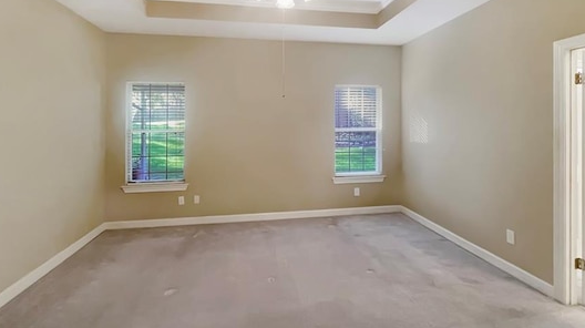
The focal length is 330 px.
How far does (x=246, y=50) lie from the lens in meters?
4.61

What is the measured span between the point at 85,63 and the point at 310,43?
285 centimetres

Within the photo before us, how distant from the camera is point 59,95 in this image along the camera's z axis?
3345mm

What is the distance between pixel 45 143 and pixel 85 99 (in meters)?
0.94

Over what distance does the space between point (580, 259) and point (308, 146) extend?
3.26m

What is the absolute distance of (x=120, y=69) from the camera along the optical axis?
4.39 m

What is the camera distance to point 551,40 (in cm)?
247

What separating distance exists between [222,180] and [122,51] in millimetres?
2128

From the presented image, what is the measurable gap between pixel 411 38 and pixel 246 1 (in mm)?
2324

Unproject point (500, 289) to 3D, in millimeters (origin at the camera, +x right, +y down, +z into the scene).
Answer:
(1705, 1027, 2662)

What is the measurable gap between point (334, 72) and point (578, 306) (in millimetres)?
3752

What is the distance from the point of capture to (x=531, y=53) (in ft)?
8.69

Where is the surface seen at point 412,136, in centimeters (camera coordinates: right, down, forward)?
(177, -40, 477)

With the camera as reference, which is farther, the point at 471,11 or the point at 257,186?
the point at 257,186

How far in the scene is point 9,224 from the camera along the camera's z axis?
2690 millimetres

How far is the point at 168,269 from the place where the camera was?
3178mm

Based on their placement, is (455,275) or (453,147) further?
(453,147)

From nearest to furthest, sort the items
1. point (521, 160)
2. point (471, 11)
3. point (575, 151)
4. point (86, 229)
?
1. point (575, 151)
2. point (521, 160)
3. point (471, 11)
4. point (86, 229)

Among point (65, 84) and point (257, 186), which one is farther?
point (257, 186)

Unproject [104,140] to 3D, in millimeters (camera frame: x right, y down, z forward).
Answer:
(-2453, -317, 4409)

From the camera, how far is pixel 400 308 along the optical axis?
240 cm

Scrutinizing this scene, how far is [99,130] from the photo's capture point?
425cm

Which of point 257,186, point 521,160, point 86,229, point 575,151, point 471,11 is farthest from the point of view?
point 257,186
